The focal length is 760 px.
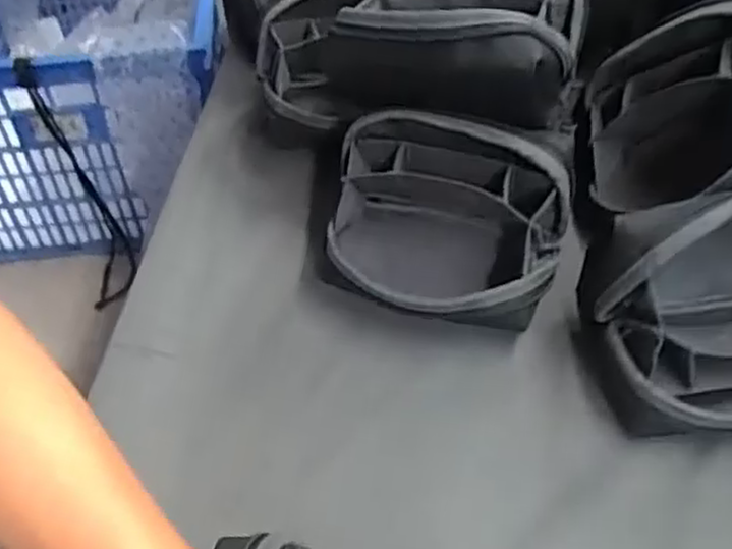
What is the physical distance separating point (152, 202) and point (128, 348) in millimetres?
1349

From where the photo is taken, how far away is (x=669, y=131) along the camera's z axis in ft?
2.037

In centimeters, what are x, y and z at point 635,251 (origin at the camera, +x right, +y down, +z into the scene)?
(16.3, -1.4, 46.8)

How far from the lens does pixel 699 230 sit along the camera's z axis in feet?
1.475

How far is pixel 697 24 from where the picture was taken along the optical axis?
1.783 ft

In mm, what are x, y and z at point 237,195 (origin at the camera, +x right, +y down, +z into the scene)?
(-121, -75, 718)

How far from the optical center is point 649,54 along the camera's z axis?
0.583 meters

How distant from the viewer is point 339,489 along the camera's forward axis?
47.7cm

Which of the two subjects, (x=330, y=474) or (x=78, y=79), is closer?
(x=330, y=474)

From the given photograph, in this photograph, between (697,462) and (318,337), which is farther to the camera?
(318,337)

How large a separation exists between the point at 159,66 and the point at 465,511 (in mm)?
1365

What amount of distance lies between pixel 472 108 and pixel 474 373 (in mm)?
189

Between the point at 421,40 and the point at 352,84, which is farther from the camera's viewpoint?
the point at 352,84

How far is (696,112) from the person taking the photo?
0.592 m

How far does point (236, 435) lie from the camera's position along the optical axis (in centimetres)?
49.9

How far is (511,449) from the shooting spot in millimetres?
487

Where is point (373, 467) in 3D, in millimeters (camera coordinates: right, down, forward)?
(4, 122, 482)

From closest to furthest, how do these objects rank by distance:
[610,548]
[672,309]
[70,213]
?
[610,548]
[672,309]
[70,213]

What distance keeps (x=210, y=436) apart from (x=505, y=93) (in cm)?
30.6

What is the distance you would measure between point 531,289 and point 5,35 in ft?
8.167

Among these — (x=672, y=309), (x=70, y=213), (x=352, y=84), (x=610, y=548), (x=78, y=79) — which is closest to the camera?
(x=610, y=548)

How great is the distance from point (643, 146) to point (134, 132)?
1.323m

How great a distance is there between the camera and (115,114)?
5.563 ft
